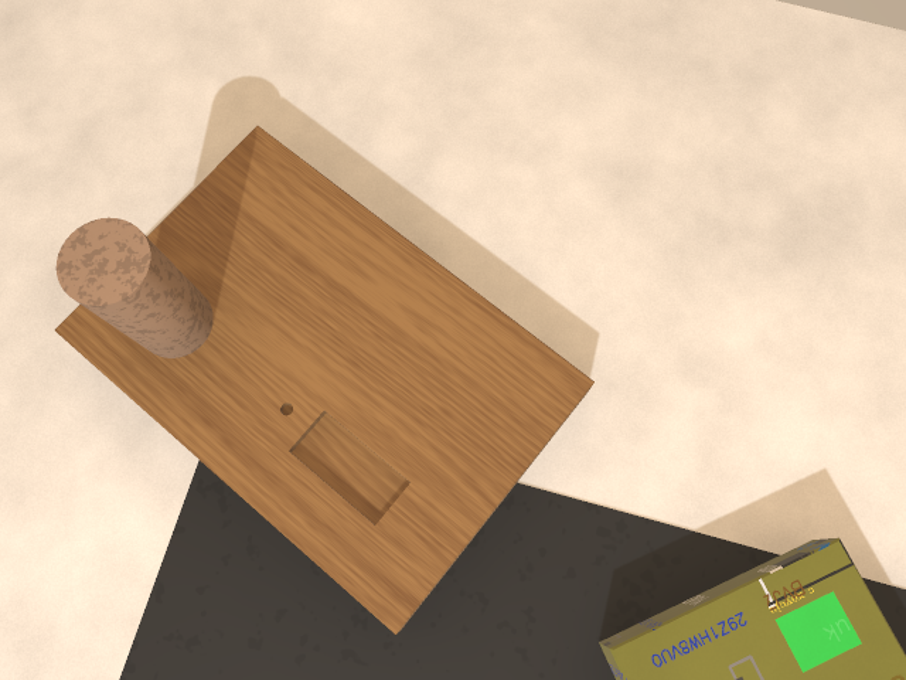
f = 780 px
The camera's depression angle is 74°.
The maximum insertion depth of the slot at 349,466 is 5 mm.
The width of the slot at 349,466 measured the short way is 20 mm.
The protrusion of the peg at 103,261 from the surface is 62 mm.
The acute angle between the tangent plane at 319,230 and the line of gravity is 90°.
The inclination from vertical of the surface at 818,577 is 90°.
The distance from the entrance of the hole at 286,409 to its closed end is 4 mm.
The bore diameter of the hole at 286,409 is 5 mm.
